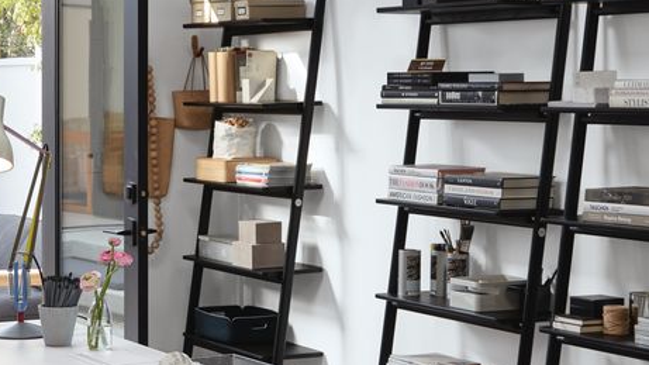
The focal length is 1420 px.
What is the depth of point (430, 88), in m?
5.184
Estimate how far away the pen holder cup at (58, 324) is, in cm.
383.6
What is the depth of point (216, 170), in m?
6.391
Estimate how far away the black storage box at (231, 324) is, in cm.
623.4
